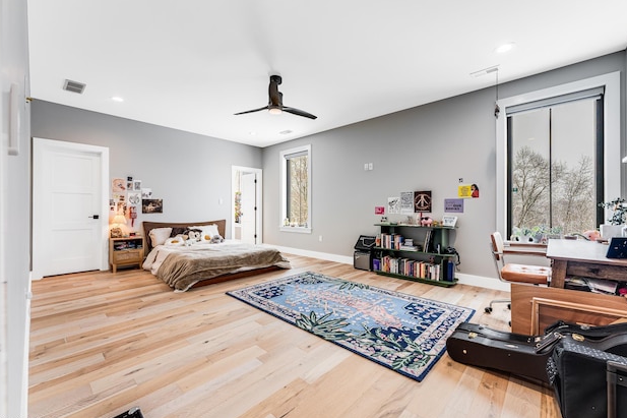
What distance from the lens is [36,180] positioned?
421cm

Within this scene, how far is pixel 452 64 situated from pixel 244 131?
399 cm

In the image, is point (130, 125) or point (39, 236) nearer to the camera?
point (39, 236)

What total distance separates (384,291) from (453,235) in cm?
143

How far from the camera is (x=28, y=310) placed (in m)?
2.73

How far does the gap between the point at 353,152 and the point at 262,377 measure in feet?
14.1

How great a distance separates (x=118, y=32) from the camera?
8.53ft

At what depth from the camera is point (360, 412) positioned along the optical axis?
5.00ft

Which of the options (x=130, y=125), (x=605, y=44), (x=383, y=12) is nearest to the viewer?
(x=383, y=12)

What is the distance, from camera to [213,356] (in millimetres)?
2068

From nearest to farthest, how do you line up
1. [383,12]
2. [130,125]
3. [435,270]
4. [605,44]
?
[383,12] < [605,44] < [435,270] < [130,125]

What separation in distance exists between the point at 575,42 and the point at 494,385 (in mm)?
3298

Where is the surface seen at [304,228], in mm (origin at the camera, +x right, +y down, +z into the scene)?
(-204, 434, 6270)

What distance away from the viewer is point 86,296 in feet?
11.2

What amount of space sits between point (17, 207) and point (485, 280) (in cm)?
464

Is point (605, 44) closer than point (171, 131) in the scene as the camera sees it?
Yes

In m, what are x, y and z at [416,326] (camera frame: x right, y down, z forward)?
(0.94, 1.08, 2.54)

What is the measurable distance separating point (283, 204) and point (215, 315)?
417 cm

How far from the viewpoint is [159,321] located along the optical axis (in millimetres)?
2665

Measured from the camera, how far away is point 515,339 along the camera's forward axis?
1930mm

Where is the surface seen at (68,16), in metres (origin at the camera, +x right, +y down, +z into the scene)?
(-2.11, -1.65, 2.40)

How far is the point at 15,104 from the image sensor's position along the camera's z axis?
2.72ft

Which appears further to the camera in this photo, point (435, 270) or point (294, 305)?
point (435, 270)
